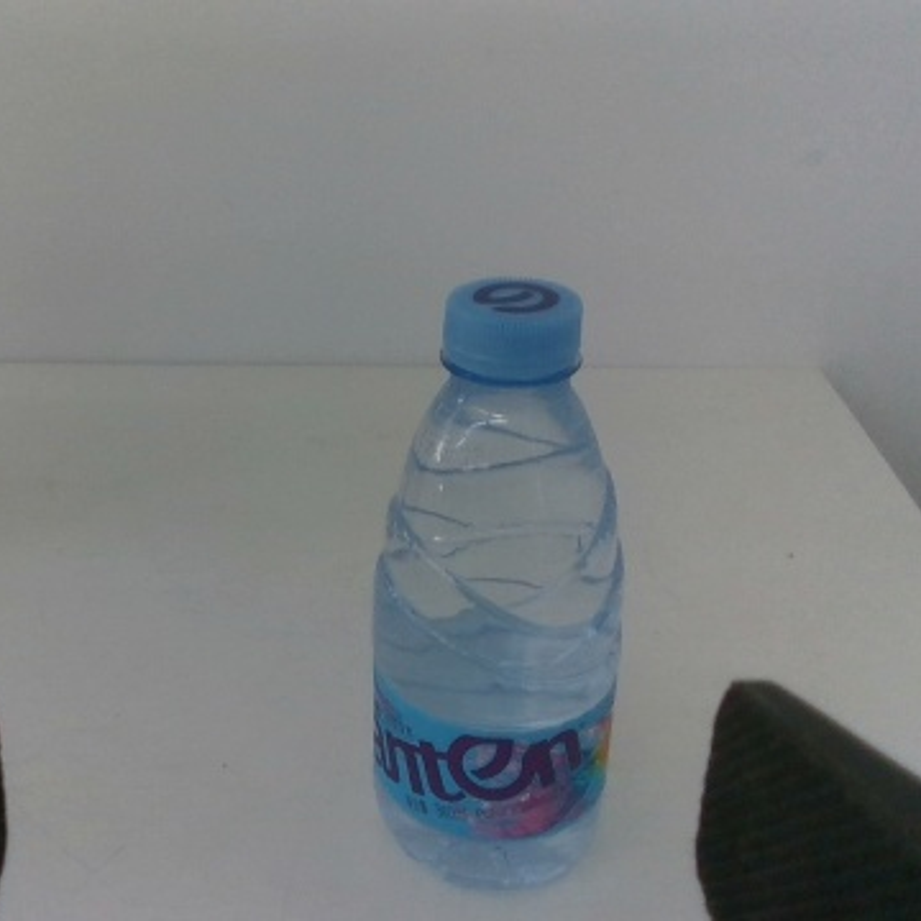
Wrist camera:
State the lateral offset of the bottle seen at (x=500, y=564) with respect to the gripper tips.
That's 40 mm right.
Camera-to-bottle seen at (x=500, y=564) range?
Approximately 264 mm.
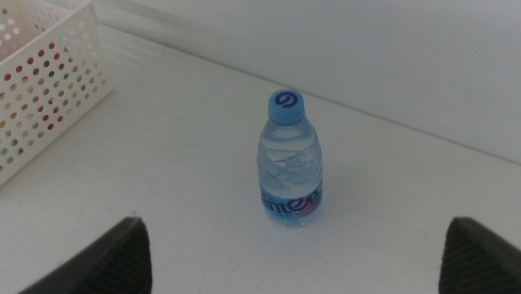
Camera-to-bottle range?
Approximately 425 mm.
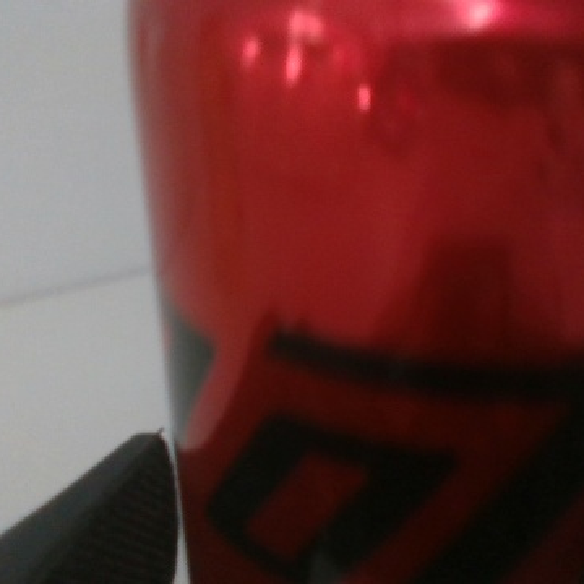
Camera-to-red can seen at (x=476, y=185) range?
Approximately 261 mm.
